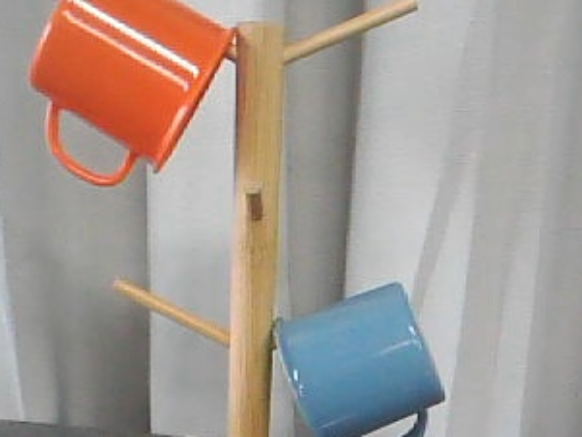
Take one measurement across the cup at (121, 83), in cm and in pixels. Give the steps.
Actual size: about 7.1 cm
Endpoints: (40, 38), (187, 120)
Apparent size = sqrt((187 - 40)^2 + (120 - 38)^2) = 168 px
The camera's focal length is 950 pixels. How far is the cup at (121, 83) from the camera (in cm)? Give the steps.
Distance from the camera = focal length * actual size / apparent size = 950 * 7.1 / 168 = 40.1 cm
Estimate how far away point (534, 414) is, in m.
0.652
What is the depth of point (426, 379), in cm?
46.4
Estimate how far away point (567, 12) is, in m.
0.549
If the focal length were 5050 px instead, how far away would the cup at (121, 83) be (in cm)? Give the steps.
Distance from the camera = focal length * actual size / apparent size = 5050 * 7.1 / 168 = 213.4 cm
